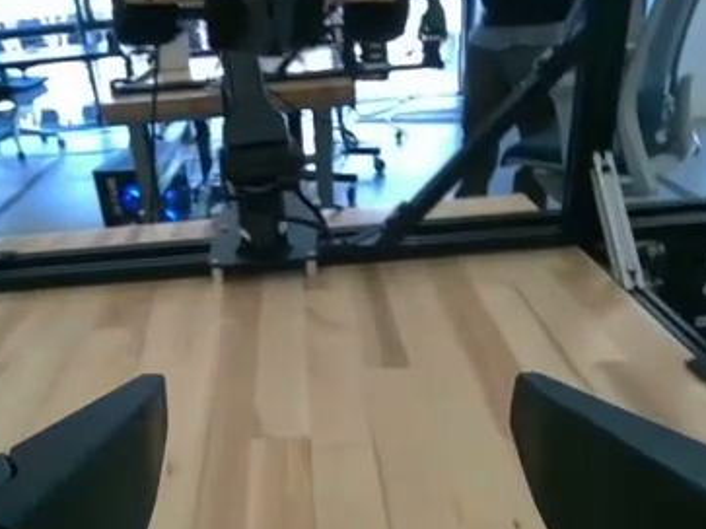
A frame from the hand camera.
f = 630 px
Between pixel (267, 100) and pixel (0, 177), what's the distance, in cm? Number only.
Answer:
433.2
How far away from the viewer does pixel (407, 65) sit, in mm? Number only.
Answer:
2309
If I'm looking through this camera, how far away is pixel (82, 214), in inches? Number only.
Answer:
133.8
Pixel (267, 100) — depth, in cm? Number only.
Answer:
69.2
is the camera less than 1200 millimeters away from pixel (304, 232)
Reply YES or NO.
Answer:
YES
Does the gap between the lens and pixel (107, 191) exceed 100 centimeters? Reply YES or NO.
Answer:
YES
